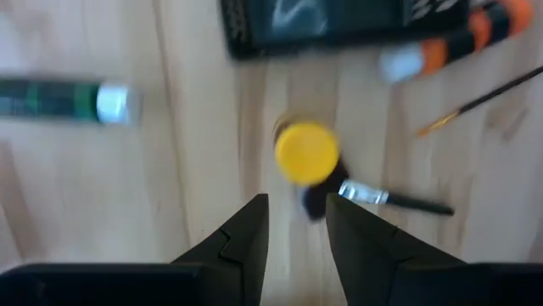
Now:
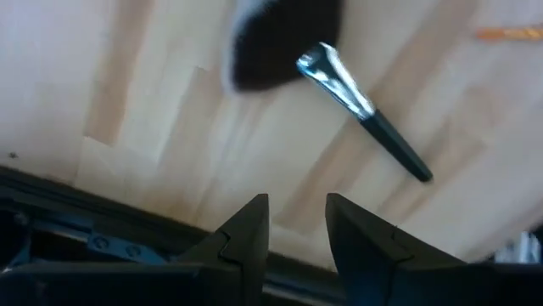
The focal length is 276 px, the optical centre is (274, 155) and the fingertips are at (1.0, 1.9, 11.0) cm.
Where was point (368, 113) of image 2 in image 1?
[385, 198]
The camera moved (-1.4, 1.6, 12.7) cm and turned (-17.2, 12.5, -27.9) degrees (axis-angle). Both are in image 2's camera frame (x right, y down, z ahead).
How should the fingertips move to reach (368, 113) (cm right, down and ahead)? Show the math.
Same point in image 1: (385, 198)
Lens distortion: small
Without the rotation = (385, 198) rotated by (17.2, -12.5, 27.9) degrees = (309, 147)
Shift in x = 309 − 368 = -59 px
Pixels from centre = 309 − 274 = 35 px
Depth = (focal length × move right − pixels from centre × move ahead) ÷ shift = (276 × (-1.4) − 35 × 12.7) ÷ (-59) = (-386.4 − 444.5) ÷ (-59) = -830.9 ÷ (-59) = 14.1 cm
Right of the camera = (x − centre x) × depth ÷ focal length = (368 − 274) × 14.1 ÷ 276 = 4.8 cm
Down from the camera = (y − centre y) × depth ÷ focal length = (113 − 155) × 14.1 ÷ 276 = -2.1 cm
From the fingertips = (right, down, depth) − fingertips = (4.8, -2.1, 14.1) − (1.0, 1.9, 11.0) = (3.8, -4.0, 3.1) cm
Between the fingers? no
